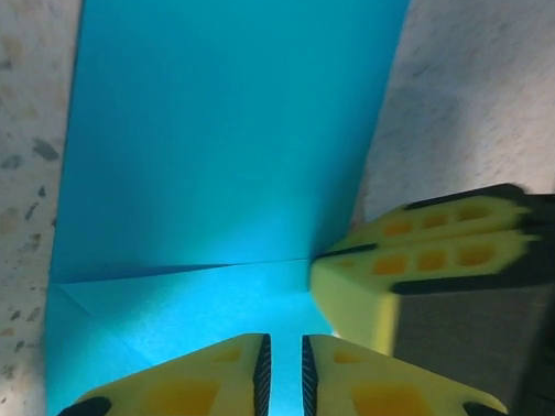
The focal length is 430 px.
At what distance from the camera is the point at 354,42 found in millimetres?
126

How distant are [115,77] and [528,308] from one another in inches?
4.04

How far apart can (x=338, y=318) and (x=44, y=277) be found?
0.083 meters

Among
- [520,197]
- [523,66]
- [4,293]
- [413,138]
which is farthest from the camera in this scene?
[523,66]

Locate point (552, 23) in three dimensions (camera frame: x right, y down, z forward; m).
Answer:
(0.143, -0.096, 0.217)

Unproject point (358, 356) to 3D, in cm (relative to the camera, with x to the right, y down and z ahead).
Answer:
(1.5, 2.7, 7.8)

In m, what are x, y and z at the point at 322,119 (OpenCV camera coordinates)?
(0.013, -0.026, 0.127)

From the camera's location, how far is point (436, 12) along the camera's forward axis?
148 millimetres

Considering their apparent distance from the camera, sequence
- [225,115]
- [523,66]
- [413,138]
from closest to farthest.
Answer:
[225,115] < [413,138] < [523,66]

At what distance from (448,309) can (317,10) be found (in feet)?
0.276

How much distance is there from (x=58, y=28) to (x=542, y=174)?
292 millimetres

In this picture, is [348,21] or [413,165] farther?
[413,165]

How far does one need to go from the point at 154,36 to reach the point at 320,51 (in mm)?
49

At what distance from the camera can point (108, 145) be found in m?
0.088

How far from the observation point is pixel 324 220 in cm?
14.2

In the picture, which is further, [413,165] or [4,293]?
[413,165]

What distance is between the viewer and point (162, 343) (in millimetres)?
113

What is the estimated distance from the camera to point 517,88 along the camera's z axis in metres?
0.212

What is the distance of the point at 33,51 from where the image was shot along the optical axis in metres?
0.074

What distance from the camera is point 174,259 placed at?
0.352 feet

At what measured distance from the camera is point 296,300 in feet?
0.472

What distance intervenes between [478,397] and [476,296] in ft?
0.133

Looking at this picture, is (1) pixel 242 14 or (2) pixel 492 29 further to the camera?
(2) pixel 492 29
